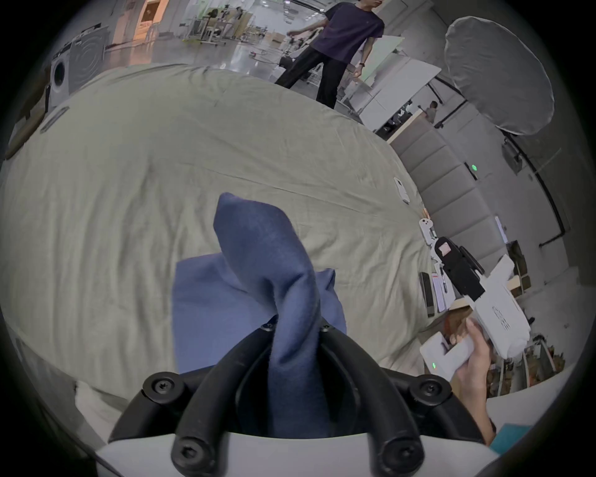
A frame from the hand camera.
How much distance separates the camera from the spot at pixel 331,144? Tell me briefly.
About 570 millimeters from the camera.

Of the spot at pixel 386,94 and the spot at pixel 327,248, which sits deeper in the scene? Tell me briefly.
Farther: the spot at pixel 386,94

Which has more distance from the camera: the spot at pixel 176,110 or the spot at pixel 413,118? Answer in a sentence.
The spot at pixel 413,118 lies farther out.

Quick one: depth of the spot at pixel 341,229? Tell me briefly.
Roughly 395 millimeters.

